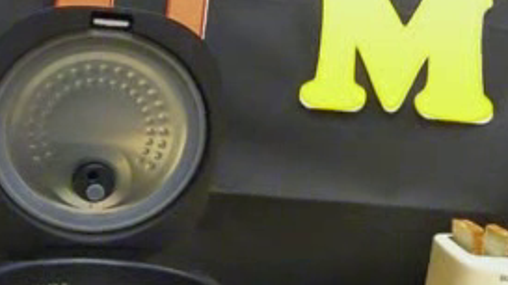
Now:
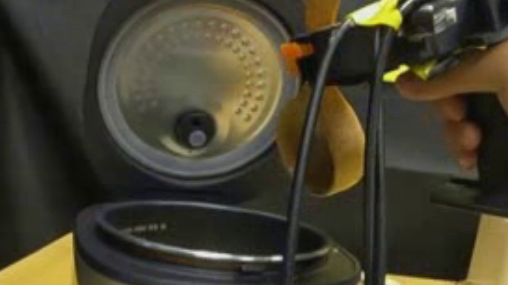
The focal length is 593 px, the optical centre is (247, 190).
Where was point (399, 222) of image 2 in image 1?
[340, 260]
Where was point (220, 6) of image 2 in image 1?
[111, 48]
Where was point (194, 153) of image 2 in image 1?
[95, 206]
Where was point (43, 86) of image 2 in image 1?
out of view
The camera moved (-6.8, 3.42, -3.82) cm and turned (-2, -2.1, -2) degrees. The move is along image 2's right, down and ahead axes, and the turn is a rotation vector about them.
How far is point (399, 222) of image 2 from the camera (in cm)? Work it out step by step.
Same point in image 1: (340, 260)
Lens distortion: too large to triangulate
Estimated depth ≈ 103.3 cm
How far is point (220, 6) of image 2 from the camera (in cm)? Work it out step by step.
Same point in image 1: (111, 48)
Lens distortion: too large to triangulate
Estimated depth ≈ 52.0 cm
